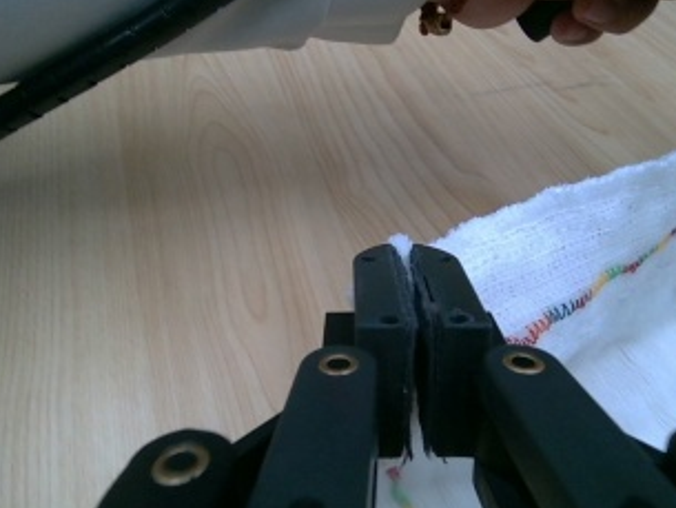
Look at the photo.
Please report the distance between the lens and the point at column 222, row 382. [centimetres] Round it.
18
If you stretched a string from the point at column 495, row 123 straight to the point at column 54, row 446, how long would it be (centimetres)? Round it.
26
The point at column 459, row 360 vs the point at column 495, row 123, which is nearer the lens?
point at column 459, row 360
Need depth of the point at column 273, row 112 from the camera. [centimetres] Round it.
27
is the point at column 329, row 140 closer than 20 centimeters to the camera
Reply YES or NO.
NO
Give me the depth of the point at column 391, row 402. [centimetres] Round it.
8
